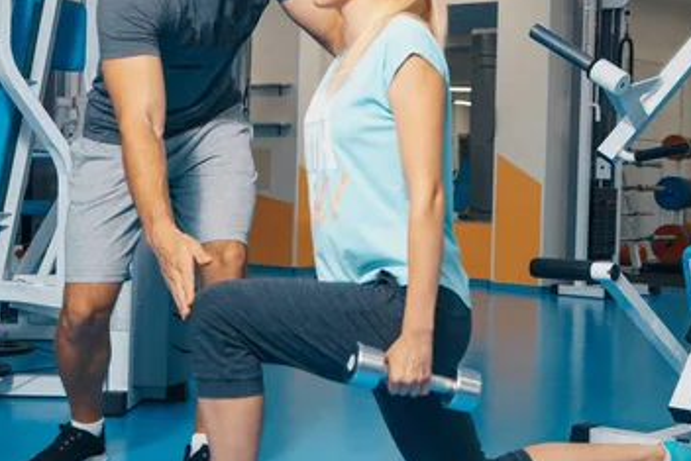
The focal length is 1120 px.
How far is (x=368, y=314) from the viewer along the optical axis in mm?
1747

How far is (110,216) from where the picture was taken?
251cm

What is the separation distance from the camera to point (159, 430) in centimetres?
323

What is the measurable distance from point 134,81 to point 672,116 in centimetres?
1179

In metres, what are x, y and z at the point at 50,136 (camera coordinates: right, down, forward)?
(-0.90, -0.29, 3.45)

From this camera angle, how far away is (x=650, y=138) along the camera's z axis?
12.3 metres

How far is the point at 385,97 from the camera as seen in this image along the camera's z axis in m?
1.74

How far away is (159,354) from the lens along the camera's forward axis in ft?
12.1

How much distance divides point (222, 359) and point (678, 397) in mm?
1317

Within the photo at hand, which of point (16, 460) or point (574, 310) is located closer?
point (16, 460)

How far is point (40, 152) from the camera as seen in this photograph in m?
4.35

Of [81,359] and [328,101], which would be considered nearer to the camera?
[328,101]

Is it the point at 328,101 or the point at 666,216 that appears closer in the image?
the point at 328,101

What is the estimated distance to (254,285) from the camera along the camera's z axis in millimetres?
1803

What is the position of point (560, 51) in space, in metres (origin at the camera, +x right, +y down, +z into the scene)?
(0.61, -0.51, 3.15)

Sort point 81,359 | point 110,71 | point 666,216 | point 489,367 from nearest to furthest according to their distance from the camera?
point 110,71, point 81,359, point 489,367, point 666,216

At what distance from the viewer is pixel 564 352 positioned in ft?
16.3

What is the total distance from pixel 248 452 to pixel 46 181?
961 centimetres

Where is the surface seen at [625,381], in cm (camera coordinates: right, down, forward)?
(105, 57, 419)

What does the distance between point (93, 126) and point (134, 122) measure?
542mm

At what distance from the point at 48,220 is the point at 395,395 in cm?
296

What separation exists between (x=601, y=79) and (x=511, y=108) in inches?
198

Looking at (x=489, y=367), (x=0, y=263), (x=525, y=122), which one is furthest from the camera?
(x=525, y=122)
